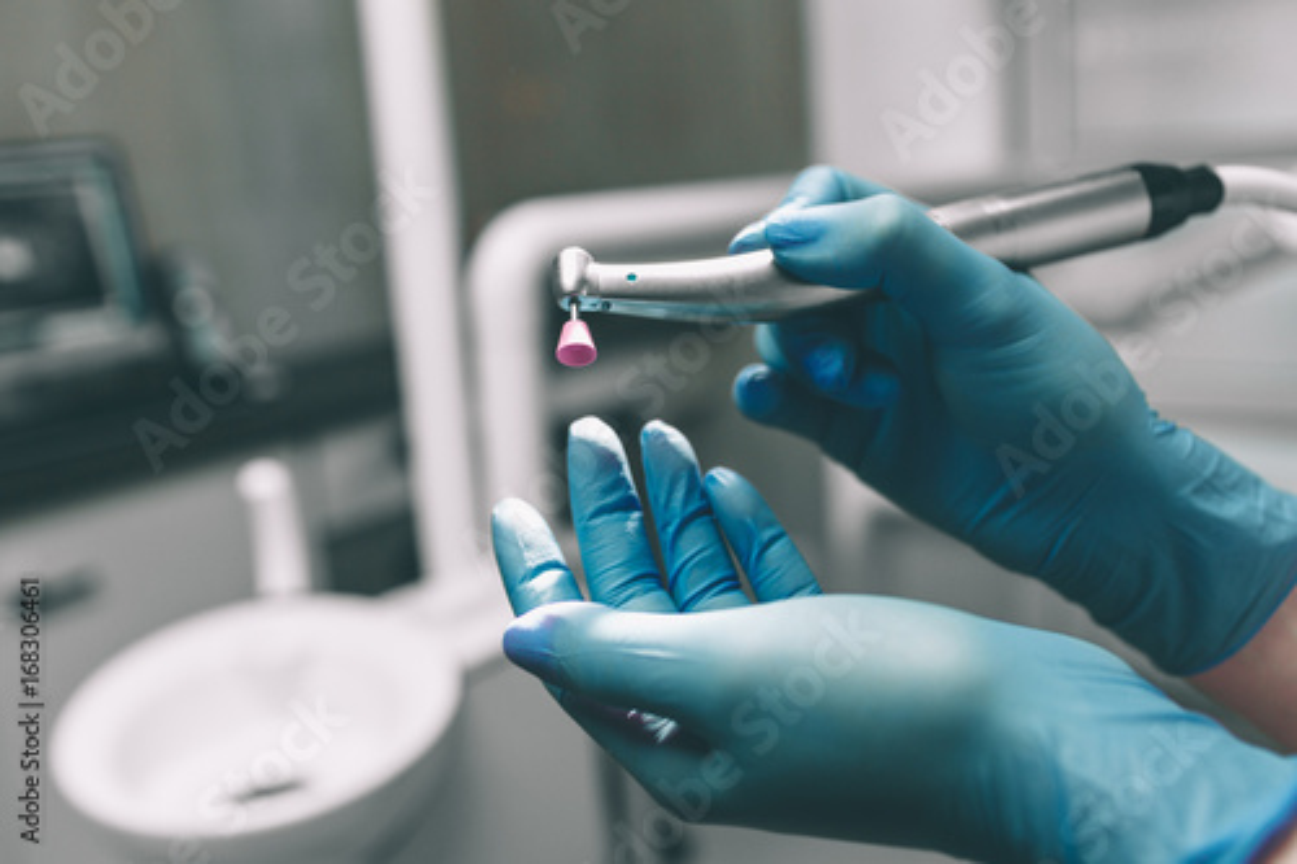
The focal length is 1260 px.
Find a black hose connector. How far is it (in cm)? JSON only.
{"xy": [1178, 193], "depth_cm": 35.9}
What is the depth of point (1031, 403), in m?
0.385
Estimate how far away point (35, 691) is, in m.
0.523
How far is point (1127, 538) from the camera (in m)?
0.411
